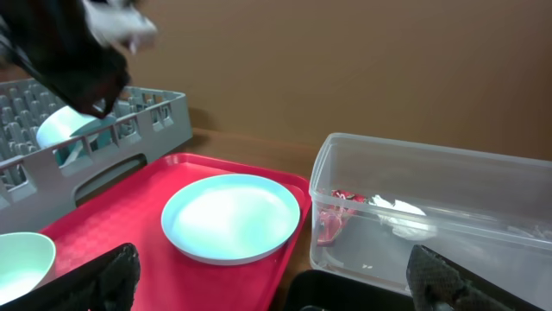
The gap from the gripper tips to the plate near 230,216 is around 0.31 m.
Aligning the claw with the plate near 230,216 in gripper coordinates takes 0.06 m to the left and 0.17 m down.
